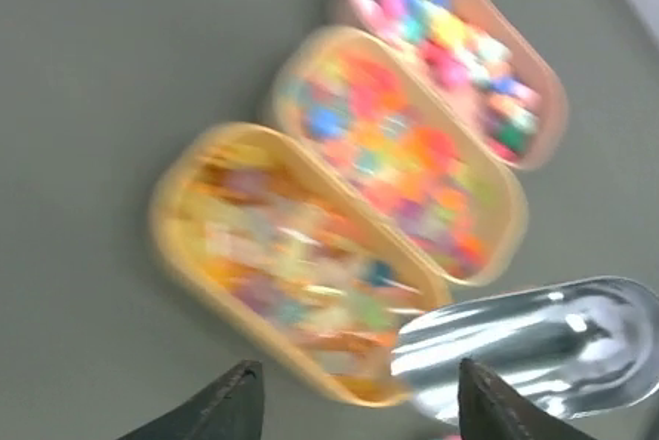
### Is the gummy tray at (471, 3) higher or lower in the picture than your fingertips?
Higher.

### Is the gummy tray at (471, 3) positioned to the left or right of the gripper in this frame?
Right.

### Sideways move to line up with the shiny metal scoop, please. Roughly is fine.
Right: 10cm.

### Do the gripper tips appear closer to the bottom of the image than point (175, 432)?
No.

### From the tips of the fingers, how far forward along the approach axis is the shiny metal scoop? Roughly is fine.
Roughly 6cm.

